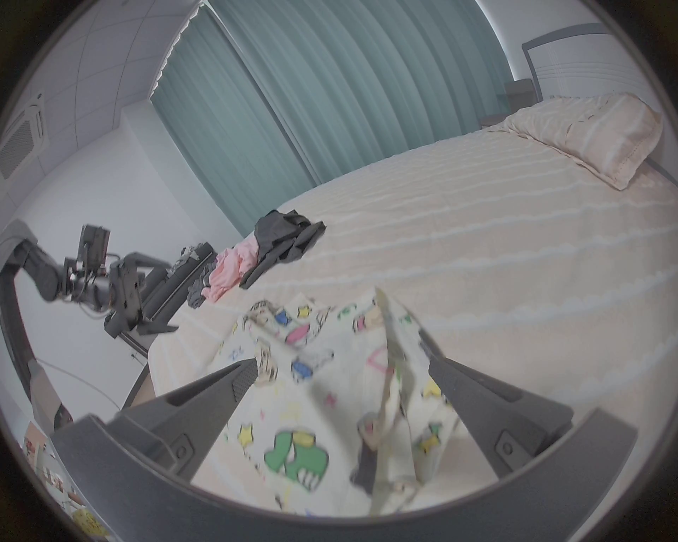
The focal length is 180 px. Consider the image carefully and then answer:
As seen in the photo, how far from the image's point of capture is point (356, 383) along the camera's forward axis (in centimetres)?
11.8

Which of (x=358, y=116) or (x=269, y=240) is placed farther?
(x=358, y=116)

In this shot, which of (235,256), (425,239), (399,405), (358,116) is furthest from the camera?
(358,116)

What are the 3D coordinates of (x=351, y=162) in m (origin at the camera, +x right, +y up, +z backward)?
(0.107, 0.890, -1.358)

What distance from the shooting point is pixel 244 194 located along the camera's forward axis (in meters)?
1.954

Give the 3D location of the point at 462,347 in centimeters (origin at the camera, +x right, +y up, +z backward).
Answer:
(10.9, -6.6, -13.4)

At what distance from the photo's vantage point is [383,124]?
1076 mm

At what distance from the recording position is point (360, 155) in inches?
50.96

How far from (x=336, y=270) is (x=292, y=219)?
0.296 metres

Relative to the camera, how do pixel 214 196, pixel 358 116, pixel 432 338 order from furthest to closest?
pixel 214 196
pixel 358 116
pixel 432 338

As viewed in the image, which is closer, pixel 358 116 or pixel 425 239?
pixel 425 239

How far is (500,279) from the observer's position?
155mm

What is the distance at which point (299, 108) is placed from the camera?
1135 millimetres

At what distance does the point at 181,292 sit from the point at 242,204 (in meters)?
1.296

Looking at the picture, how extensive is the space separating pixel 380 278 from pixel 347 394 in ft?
0.544

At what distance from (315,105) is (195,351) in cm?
165.7

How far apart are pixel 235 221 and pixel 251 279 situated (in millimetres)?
2320

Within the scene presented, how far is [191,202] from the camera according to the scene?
187.6 cm

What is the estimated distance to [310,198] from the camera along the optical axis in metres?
1.021

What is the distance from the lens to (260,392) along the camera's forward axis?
0.455 feet

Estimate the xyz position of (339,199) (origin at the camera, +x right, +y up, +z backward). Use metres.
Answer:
(0.006, 0.284, -0.692)

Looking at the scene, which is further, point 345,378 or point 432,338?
point 432,338

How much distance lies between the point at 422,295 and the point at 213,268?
0.720 m
